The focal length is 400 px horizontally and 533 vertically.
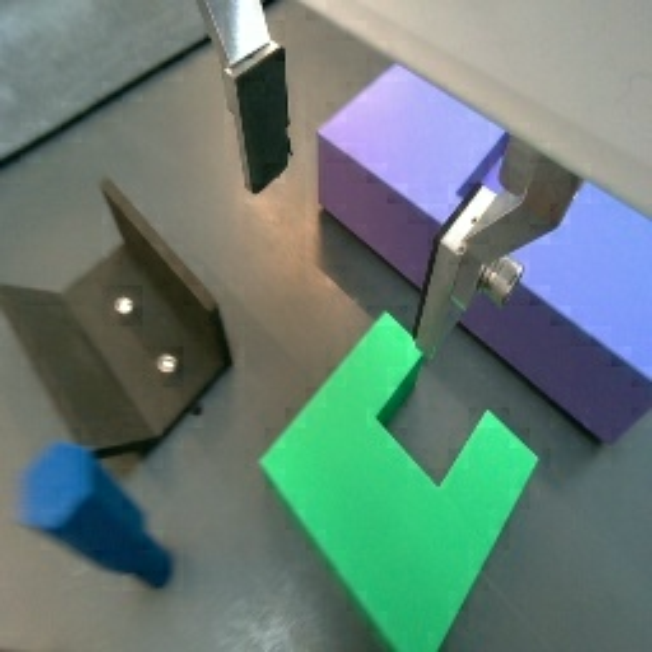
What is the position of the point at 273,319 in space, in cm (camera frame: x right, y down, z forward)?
(-3.1, -0.3, 27.4)

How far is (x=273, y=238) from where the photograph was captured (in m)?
0.31

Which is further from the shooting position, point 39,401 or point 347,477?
point 39,401

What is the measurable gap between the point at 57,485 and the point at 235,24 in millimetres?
130

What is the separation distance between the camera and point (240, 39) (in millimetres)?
142

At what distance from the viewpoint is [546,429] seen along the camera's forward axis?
237mm

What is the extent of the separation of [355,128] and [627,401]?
0.669ft

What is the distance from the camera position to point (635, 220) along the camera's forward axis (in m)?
0.24

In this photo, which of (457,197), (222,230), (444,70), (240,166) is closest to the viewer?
(444,70)

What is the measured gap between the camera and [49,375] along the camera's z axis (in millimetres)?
213

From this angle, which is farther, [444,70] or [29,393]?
[29,393]

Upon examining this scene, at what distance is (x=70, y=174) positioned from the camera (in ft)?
1.13

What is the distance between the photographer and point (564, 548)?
20.7 centimetres

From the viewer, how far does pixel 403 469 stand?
7.75 inches

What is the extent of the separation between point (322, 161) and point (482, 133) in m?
0.11

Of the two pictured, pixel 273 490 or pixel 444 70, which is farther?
pixel 273 490

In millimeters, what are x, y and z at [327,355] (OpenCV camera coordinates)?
(6, 15, 261)

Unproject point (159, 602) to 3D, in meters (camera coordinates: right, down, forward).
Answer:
(-0.080, 0.105, 0.198)

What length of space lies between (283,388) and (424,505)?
101 mm

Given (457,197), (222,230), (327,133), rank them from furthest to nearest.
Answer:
(222,230) > (327,133) > (457,197)

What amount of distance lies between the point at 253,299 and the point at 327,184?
0.09 meters

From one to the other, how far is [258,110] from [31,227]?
0.26 meters

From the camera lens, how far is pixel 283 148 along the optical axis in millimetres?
173
